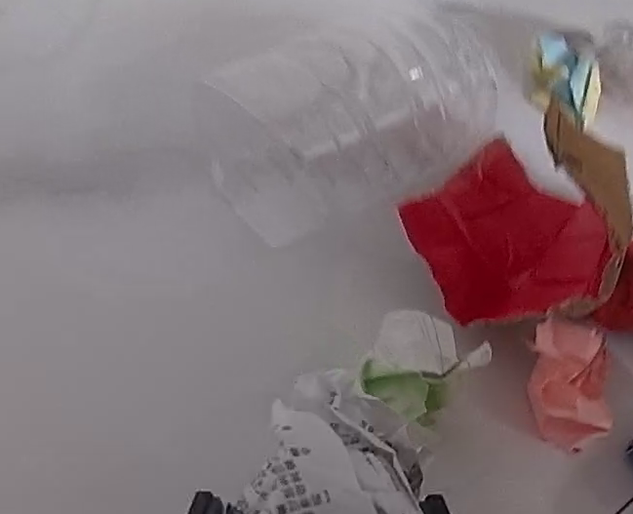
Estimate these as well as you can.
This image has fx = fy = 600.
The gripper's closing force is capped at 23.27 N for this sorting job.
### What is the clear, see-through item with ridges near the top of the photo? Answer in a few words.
A clear plastic container or bottle

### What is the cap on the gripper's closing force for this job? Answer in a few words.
23.27 N

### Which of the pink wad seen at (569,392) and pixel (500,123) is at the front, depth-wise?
the pink wad seen at (569,392)

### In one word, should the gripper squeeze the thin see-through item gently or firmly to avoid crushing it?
Gently

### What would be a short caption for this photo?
Crumpled scraps and clear plastic on a pale surface

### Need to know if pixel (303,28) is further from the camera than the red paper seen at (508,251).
yep

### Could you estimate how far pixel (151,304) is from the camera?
202 millimeters

